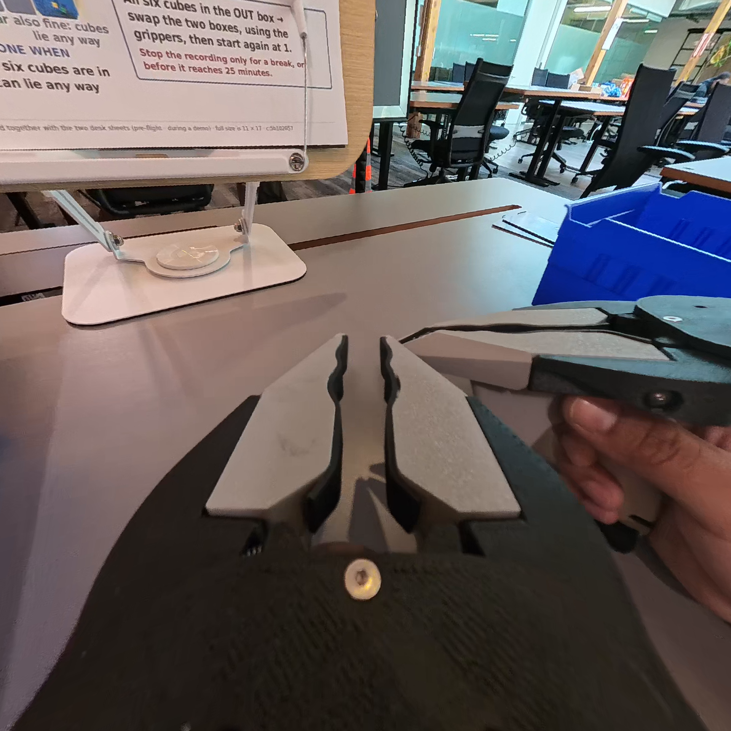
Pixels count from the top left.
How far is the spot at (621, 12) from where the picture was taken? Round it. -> 4.99 m
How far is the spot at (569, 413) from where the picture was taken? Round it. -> 0.12 m
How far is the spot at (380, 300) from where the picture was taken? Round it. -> 0.32 m
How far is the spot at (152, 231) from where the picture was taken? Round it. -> 0.40 m
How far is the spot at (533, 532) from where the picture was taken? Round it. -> 0.06 m
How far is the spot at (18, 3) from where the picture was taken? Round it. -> 0.15 m
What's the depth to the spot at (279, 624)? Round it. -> 0.04 m
